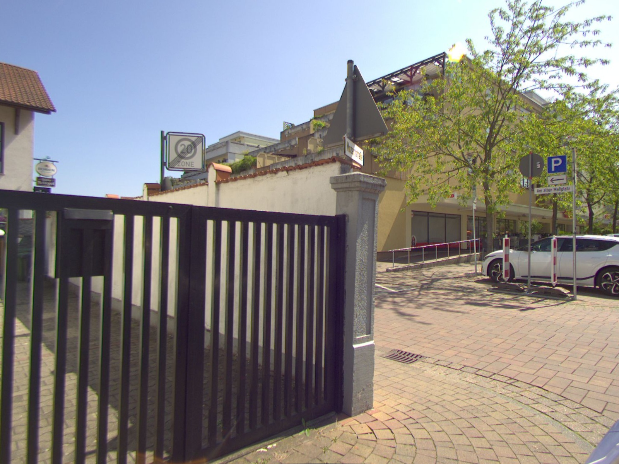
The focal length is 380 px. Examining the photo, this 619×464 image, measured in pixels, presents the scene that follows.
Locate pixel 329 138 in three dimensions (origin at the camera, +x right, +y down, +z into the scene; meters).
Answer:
(0.20, -0.93, 3.92)

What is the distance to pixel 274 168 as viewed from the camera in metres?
4.02

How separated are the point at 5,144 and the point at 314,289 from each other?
15944mm

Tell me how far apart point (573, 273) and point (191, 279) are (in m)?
10.2

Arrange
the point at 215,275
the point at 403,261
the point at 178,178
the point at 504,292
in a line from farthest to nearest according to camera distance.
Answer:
the point at 178,178
the point at 403,261
the point at 504,292
the point at 215,275

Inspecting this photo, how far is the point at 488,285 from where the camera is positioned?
1088 centimetres

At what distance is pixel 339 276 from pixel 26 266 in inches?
495

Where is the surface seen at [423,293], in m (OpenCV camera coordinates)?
(2.91, 1.50, 9.70)

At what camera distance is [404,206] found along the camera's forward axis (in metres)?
20.6

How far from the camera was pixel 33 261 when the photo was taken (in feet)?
5.67

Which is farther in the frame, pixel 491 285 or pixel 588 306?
pixel 491 285

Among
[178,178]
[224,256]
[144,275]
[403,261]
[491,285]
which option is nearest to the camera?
[224,256]

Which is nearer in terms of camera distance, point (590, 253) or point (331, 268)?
point (590, 253)

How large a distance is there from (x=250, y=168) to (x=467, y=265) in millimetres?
15485

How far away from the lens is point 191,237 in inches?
91.0

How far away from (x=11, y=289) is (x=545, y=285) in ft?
50.6

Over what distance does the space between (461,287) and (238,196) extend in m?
8.10

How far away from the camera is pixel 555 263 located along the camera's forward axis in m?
10.6

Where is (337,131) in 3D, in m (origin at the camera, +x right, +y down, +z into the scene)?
(0.28, -0.97, 3.84)

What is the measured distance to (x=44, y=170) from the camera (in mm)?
18373

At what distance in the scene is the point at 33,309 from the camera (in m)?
8.07

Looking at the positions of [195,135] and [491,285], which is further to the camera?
[491,285]

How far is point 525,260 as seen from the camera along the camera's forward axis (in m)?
11.1
